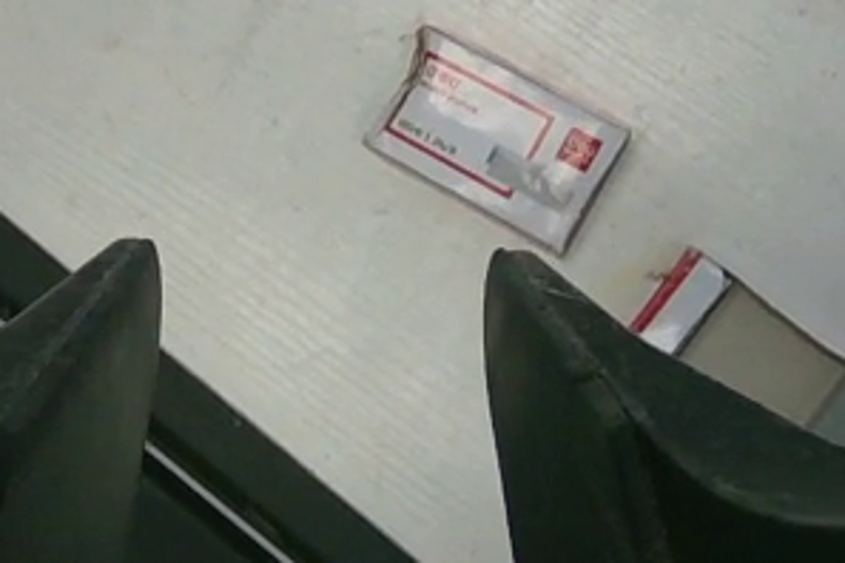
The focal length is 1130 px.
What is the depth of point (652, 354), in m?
0.103
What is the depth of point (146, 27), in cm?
36.3
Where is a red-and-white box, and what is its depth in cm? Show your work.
Pixel: (470, 126)
Edges: (402, 88), (595, 192)
Span in the image = sqrt((595 - 402)^2 + (192 - 88)^2) = 219 px
Real span: about 6.2 cm
Distance = focal length * real span / span in the image = 1130 * 6.2 / 219 = 32.0 cm
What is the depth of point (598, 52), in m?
0.325
